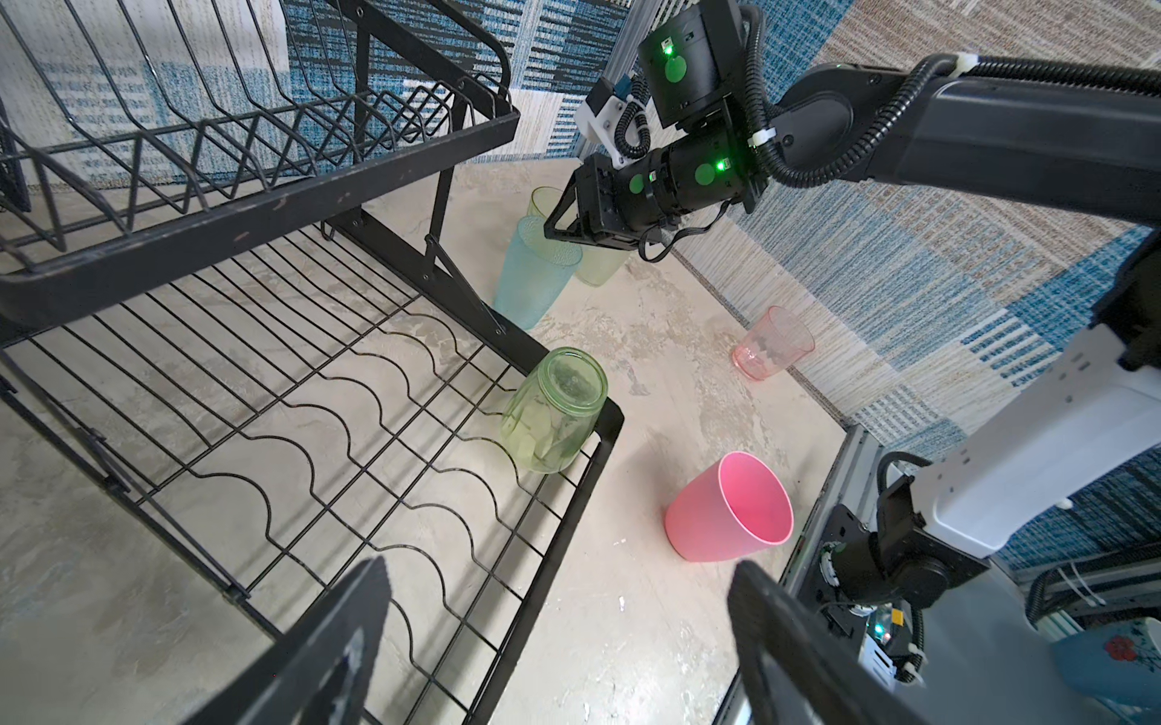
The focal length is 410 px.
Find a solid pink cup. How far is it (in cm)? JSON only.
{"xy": [739, 530], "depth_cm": 34.2}
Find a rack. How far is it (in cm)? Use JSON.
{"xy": [272, 376], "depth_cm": 34.6}
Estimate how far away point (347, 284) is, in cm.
44.3
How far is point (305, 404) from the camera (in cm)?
33.6
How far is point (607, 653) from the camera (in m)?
0.339
